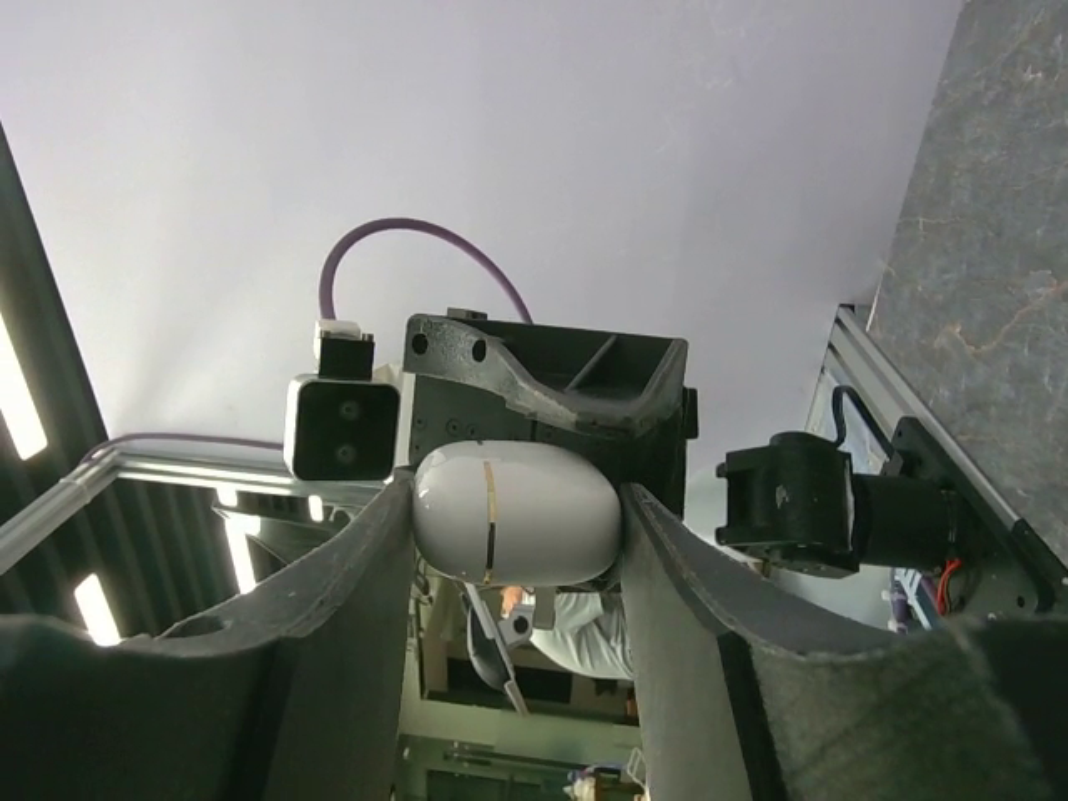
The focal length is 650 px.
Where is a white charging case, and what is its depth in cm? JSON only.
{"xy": [503, 509], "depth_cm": 13.3}
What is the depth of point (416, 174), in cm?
68.4
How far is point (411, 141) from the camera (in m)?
0.67
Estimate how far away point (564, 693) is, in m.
4.33
